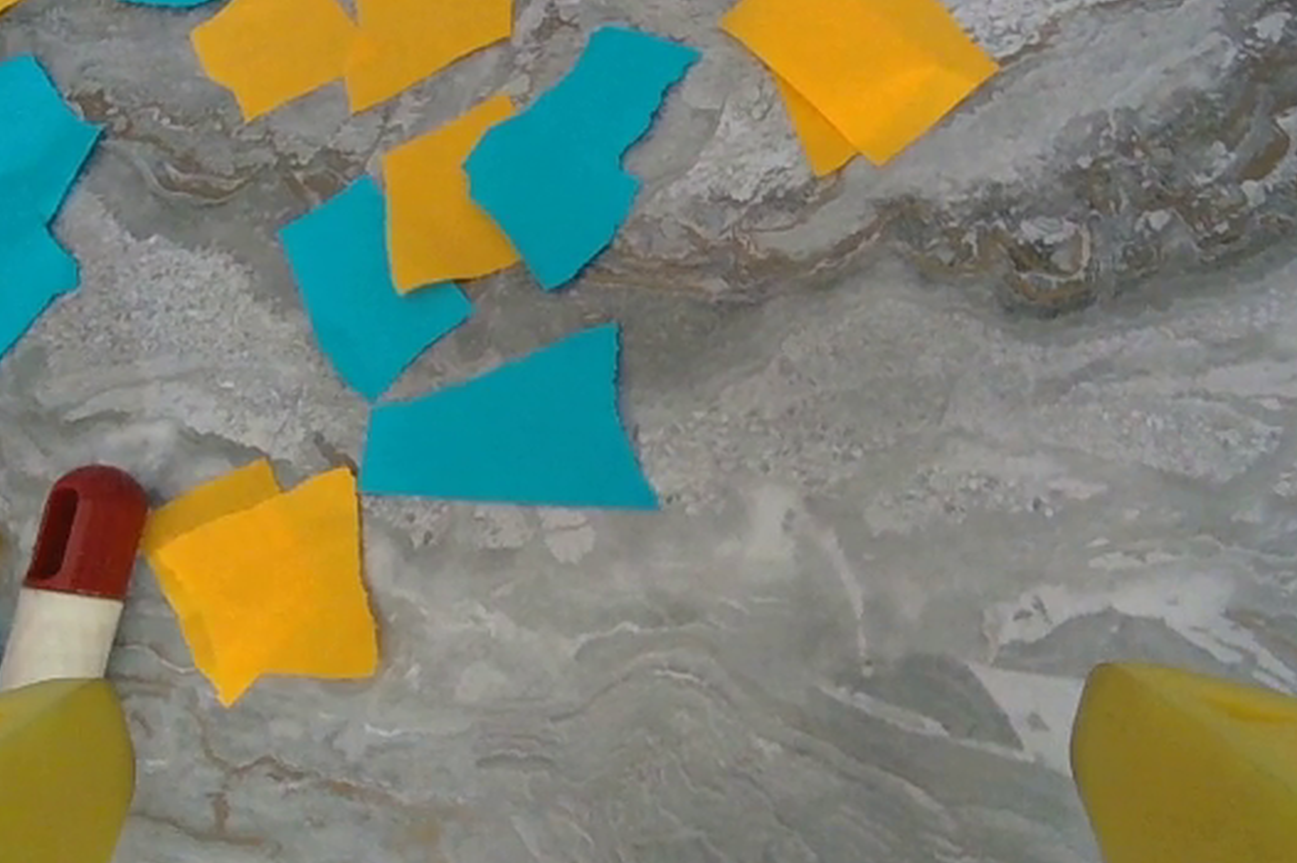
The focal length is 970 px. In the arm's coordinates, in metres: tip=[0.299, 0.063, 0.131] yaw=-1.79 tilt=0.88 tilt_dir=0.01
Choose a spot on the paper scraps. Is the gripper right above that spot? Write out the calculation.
Paper scraps: pixel (541, 168)
Where the gripper would land: (753, 742)
Error right in the picture ≈ -0.044 m
Error up in the picture ≈ 0.141 m
Picture right, in the arm's axes = (cos(yaw), sin(yaw)) = (cos(-1.79), sin(-1.79)) = (-0.217, -0.976)
Picture up, in the arm's axes = (-sin(yaw), cos(yaw)) = (0.976, -0.217)
Move = error right × picture right + error up × picture up = -0.044 × (-0.217, -0.976) + 0.141 × (0.976, -0.217) = (0.147, 0.012) m
New position = tip + move = (0.299, 0.063) + (0.147, 0.012) = (0.446, 0.075) m
Length of the move = √(0.147² + 0.012²) = 0.147 m
Lined up (within 0.02 m)? 0.147 ≥ 0.02, so no
